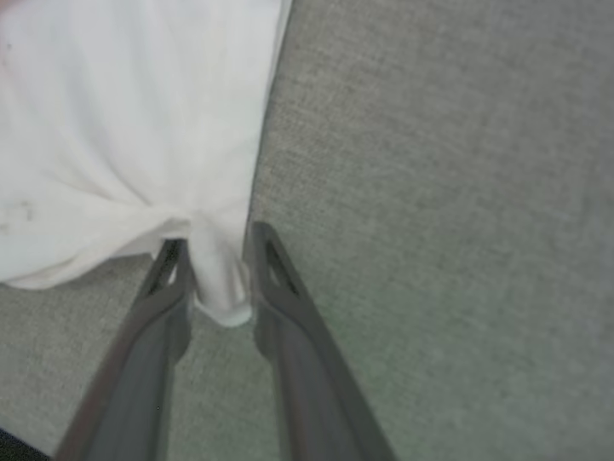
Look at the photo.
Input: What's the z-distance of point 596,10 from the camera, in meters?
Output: 0.14 m
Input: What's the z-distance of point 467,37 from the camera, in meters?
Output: 0.13 m
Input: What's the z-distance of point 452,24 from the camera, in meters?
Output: 0.13 m
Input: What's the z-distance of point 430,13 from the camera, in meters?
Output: 0.13 m
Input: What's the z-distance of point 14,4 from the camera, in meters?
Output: 0.11 m
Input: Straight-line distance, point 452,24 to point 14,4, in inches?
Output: 5 in
